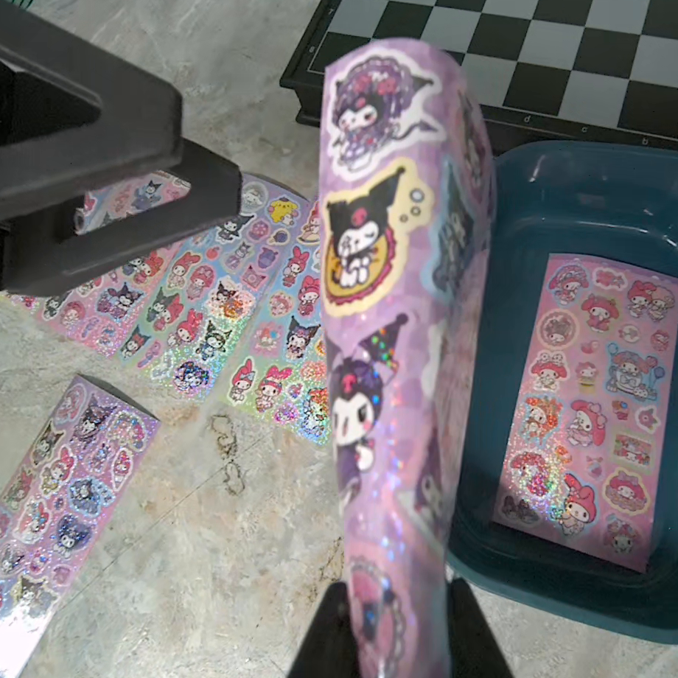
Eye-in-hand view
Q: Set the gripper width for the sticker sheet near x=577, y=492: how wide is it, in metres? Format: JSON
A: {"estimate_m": 0.087}
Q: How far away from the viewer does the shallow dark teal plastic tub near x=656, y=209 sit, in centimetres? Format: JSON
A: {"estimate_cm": 32.7}
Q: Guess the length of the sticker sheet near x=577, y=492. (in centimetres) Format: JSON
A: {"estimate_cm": 17.4}
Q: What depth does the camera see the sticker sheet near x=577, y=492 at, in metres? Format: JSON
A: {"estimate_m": 0.301}
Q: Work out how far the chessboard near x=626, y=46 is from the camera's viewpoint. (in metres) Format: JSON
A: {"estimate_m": 0.351}
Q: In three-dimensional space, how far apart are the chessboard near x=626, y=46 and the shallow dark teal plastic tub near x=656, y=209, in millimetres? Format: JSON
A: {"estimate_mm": 115}
